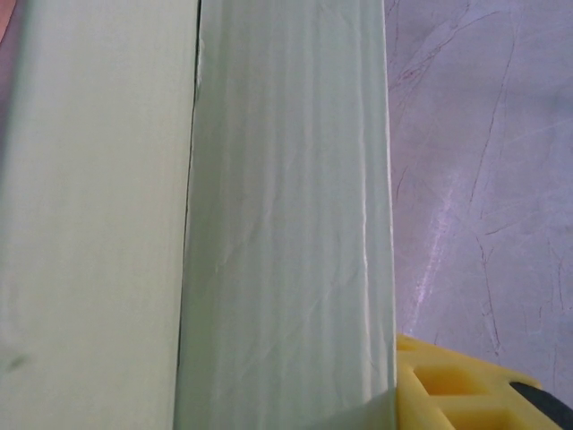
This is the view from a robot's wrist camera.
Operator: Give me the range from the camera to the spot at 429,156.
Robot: ~0.182 m
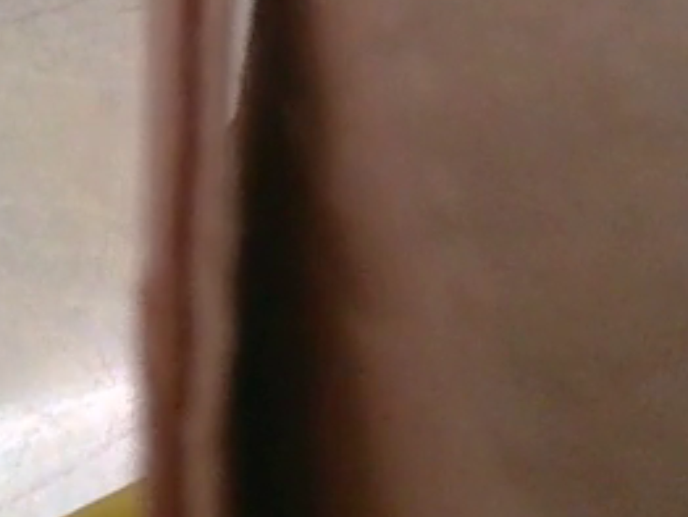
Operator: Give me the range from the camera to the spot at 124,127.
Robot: ~0.189 m
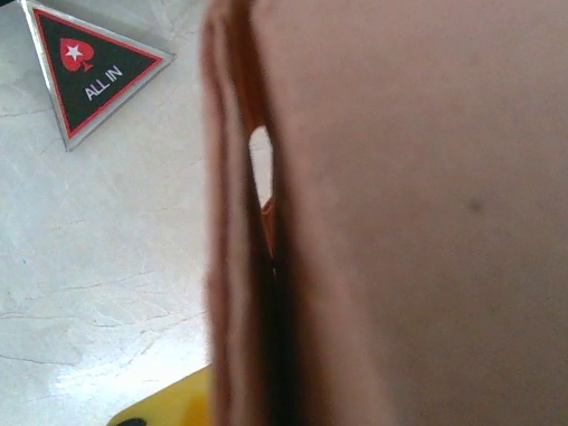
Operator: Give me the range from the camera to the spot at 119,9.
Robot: ~0.209 m
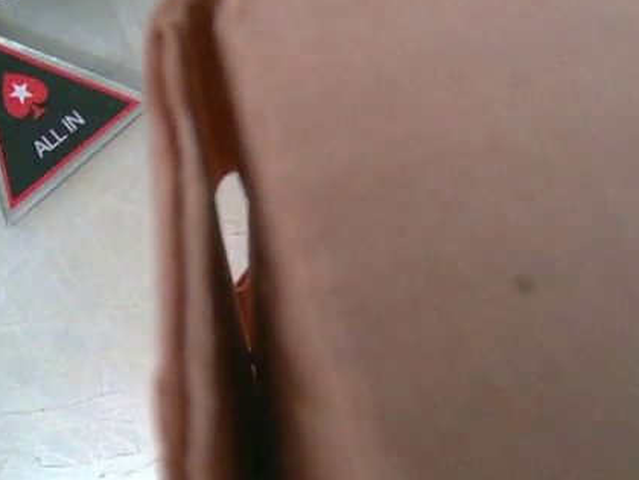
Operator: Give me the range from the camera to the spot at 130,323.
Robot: ~0.224 m
